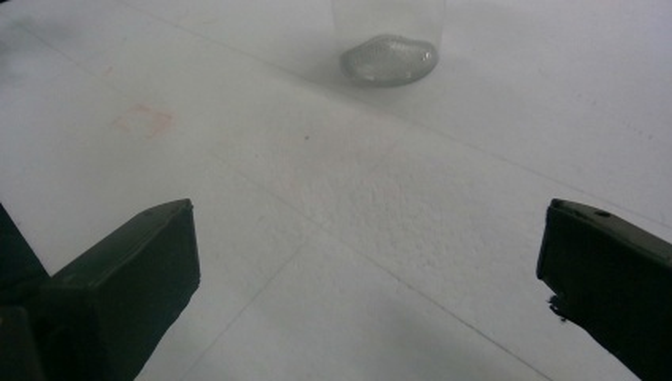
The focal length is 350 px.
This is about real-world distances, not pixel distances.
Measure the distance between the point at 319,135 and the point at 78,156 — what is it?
0.17m

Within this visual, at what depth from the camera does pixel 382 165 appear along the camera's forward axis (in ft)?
0.67

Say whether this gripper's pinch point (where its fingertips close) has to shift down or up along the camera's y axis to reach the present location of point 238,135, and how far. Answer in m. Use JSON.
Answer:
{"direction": "up", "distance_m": 0.044}

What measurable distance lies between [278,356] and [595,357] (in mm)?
127

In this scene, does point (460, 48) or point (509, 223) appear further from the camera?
point (460, 48)

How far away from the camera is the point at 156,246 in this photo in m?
0.07

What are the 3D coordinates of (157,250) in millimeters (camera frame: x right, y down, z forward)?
(-37, 12, 71)

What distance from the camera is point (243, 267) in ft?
0.58

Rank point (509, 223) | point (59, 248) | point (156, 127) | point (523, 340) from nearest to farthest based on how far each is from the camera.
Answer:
point (523, 340)
point (509, 223)
point (59, 248)
point (156, 127)

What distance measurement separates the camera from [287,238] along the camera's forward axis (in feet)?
0.60

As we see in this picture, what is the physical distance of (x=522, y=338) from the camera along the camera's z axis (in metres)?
0.14

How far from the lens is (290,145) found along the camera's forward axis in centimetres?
22.4

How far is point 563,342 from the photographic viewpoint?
0.14 meters

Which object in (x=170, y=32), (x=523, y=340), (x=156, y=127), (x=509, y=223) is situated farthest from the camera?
(x=170, y=32)

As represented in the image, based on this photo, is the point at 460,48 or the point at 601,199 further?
the point at 460,48

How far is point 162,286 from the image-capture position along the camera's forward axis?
72 millimetres

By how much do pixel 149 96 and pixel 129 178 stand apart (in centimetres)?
8.8

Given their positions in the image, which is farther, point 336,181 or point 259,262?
point 336,181

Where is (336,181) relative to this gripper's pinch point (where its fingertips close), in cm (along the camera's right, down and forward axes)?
(-0.8, -1.1, 8.8)

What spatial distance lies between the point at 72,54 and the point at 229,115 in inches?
8.57

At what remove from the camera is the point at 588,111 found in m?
0.21

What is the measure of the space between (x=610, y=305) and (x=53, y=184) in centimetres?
29.5

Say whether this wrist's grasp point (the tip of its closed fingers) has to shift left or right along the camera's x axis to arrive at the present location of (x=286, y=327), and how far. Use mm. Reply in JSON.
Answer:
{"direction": "left", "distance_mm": 31}

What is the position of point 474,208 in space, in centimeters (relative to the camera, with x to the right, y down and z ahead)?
(7.2, 1.0, 17.9)

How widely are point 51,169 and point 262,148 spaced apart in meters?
0.15

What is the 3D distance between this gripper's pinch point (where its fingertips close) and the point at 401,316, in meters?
0.07

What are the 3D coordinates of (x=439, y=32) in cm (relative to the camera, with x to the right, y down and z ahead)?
(7.3, -11.0, 23.9)
